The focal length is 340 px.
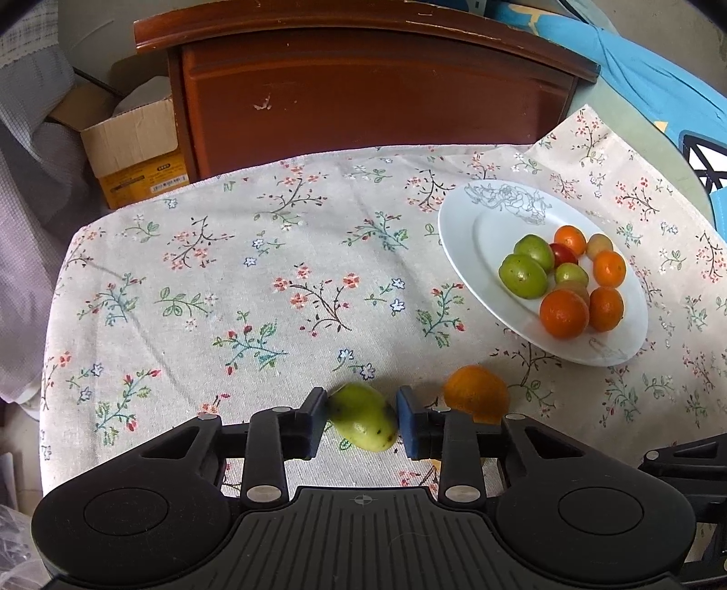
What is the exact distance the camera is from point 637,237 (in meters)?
0.295

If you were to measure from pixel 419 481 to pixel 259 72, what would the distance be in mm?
294

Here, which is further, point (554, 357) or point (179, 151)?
point (179, 151)

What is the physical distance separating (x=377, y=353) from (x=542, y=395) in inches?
4.08

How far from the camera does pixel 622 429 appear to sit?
16.7 centimetres

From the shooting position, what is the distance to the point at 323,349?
18.7cm

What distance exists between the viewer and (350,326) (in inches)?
7.79

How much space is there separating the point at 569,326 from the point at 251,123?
0.920 ft

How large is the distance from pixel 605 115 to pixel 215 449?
49.2 centimetres

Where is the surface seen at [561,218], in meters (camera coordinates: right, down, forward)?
(0.194, -0.093, 0.285)

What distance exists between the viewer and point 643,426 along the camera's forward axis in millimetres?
168

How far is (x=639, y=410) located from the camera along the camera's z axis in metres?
0.176

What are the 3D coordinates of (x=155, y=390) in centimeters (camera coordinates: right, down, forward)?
(-11.6, 4.2, 15.9)

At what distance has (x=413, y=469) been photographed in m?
0.152

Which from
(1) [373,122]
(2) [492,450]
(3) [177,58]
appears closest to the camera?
(2) [492,450]

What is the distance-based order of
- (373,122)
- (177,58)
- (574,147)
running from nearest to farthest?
(177,58), (373,122), (574,147)

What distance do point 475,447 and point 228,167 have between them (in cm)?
28.8

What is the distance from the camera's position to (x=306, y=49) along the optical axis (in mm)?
202

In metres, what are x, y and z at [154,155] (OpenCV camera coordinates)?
(-0.251, -0.189, 0.316)

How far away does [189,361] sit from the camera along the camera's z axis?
0.173 m

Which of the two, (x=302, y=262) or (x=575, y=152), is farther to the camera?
(x=575, y=152)

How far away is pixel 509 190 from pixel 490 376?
0.214m

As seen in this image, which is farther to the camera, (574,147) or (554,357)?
(574,147)
